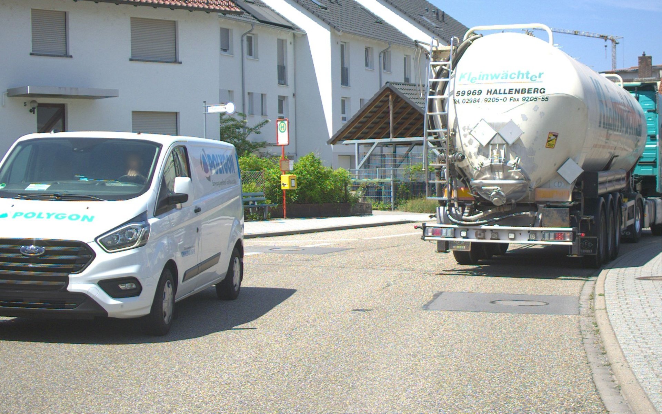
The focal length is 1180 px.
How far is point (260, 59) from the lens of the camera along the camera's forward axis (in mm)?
54479

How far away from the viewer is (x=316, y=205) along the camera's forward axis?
36.3 m

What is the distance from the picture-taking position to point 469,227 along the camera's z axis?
57.8 ft

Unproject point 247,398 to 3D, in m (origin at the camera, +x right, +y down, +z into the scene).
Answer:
(-0.57, 1.36, 8.23)

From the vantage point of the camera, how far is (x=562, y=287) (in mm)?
16583

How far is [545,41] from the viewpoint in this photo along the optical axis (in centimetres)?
1766

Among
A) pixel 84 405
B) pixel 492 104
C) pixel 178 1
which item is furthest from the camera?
pixel 178 1

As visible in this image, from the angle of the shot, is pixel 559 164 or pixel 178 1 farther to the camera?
pixel 178 1

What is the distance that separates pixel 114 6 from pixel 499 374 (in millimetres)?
26900

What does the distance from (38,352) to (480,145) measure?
30.2 feet

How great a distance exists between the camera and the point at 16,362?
31.3 feet

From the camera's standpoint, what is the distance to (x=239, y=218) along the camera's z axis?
1407 centimetres

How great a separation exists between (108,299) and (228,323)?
198cm

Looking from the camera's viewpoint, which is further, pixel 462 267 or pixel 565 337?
pixel 462 267

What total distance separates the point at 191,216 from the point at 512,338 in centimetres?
341

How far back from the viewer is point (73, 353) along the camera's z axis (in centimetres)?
1002

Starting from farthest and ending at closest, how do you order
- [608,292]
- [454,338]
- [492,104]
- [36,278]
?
1. [492,104]
2. [608,292]
3. [454,338]
4. [36,278]

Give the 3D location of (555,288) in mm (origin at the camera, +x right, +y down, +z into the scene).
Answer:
(3173, 1189, 16506)

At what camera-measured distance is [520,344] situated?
1113cm

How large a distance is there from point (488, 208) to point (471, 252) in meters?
1.56

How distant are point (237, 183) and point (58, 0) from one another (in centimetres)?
2057

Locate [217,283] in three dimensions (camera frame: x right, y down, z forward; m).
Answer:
(-1.25, 0.90, 13.33)

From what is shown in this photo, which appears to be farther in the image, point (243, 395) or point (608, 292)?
point (608, 292)
